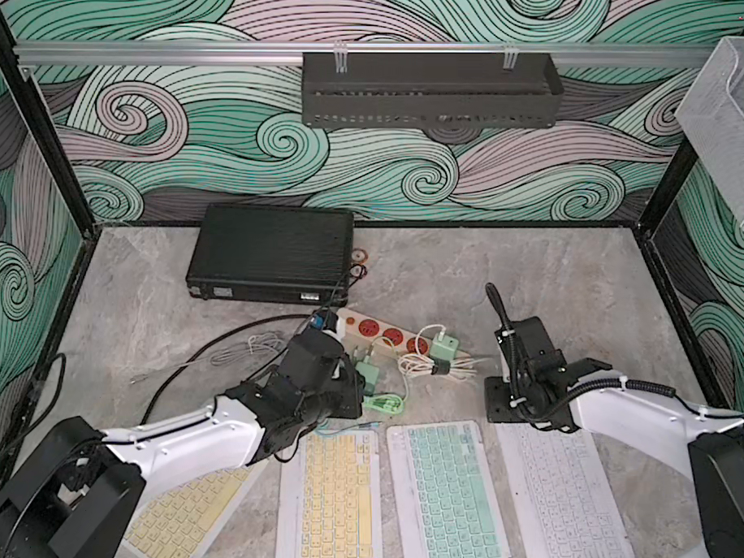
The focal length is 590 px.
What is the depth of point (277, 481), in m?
0.885
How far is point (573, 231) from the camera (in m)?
1.232
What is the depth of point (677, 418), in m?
0.530
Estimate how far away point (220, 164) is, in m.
1.176
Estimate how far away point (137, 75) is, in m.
1.024
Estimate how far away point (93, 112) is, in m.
1.078
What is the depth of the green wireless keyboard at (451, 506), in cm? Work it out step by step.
Physical span: about 14.8 cm
Opposite edges: (402, 514), (500, 499)
Span in the image = sqrt((500 - 402)^2 + (514 - 499)^2) = 99 px
Distance from the camera = focal length * physical span / span in the image = 590 * 14.8 / 99 = 88.2 cm
